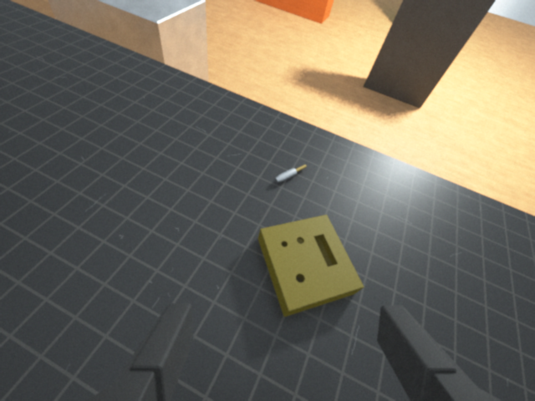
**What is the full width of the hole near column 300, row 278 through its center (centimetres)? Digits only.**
0.8

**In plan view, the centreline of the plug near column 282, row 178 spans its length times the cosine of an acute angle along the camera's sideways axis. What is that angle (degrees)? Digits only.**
37

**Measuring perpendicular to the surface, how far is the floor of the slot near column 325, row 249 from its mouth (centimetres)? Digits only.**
1.0

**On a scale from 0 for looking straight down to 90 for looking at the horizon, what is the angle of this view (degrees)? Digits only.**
37

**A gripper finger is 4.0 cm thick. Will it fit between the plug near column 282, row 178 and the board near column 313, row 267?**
yes

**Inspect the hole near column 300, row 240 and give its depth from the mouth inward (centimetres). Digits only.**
0.3

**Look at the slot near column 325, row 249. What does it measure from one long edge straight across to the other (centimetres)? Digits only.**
1.0

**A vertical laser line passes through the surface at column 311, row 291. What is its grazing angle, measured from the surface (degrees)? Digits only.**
90

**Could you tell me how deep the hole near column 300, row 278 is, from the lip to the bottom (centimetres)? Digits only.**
0.8

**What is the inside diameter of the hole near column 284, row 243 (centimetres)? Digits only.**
0.6

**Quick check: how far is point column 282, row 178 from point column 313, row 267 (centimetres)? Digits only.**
10.9

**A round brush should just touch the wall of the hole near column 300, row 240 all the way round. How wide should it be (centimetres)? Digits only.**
0.7

